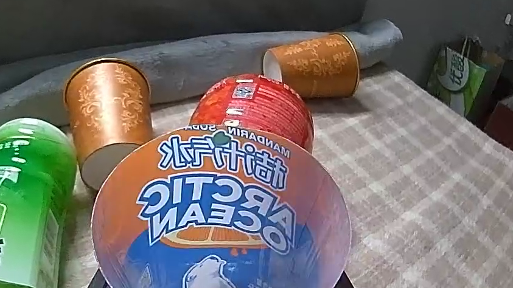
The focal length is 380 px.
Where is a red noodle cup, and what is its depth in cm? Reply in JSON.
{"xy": [253, 102], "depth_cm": 21.3}
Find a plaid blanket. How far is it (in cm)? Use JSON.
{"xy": [449, 239], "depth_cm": 24.8}
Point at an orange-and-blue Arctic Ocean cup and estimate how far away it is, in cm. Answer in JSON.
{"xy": [223, 231], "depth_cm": 12.2}
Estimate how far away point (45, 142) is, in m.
0.21
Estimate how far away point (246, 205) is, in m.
0.12
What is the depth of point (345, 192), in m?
0.28
